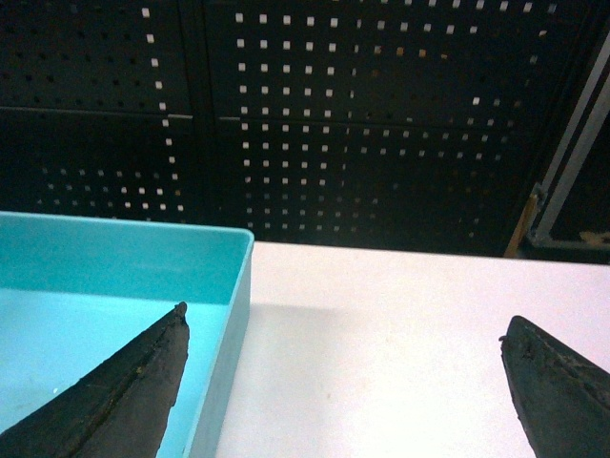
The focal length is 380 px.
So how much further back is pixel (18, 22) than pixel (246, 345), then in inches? roughly 9.2 inches
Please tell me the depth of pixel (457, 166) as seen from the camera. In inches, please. roughly 29.3 inches
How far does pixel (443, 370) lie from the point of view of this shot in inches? roughly 14.4 inches
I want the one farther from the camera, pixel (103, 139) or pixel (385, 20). pixel (103, 139)
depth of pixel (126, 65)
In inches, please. roughly 25.3 inches
